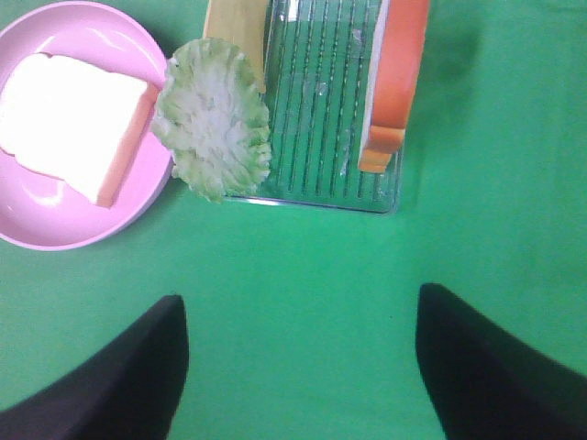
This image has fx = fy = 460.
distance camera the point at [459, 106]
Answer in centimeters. That's 34.5 cm.
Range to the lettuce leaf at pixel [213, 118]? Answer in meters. Roughly 0.303 m.
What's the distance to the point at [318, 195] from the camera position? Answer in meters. Close to 0.356 m.
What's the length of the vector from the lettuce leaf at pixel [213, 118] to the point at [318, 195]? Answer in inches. Approximately 4.1 in.
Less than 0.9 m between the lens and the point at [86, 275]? Yes.
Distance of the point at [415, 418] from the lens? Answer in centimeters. Its depth is about 31.9 cm.
